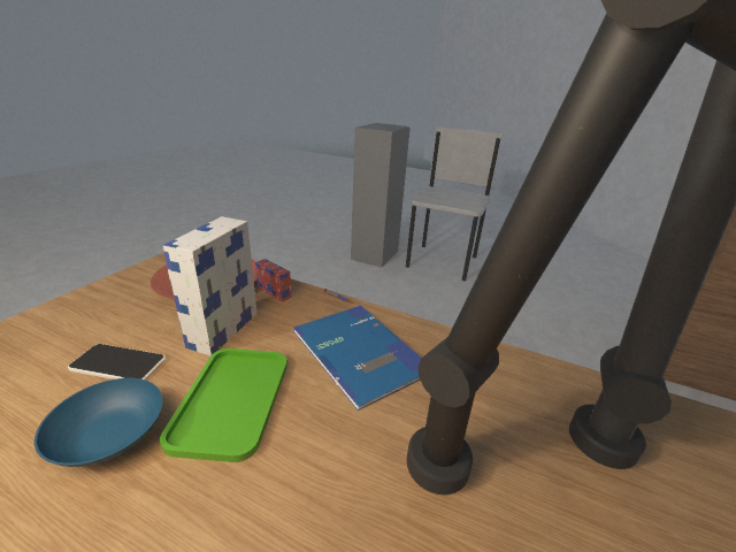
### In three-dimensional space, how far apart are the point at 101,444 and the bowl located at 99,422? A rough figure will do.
Approx. 4 cm.

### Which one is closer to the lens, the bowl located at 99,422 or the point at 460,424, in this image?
The point at 460,424.

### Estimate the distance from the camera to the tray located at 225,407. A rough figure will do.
Approx. 61 cm.

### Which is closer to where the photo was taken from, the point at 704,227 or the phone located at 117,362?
The point at 704,227.

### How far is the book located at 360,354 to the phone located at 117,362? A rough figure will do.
Approx. 43 cm.

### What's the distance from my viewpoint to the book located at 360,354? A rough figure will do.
Approx. 73 cm.

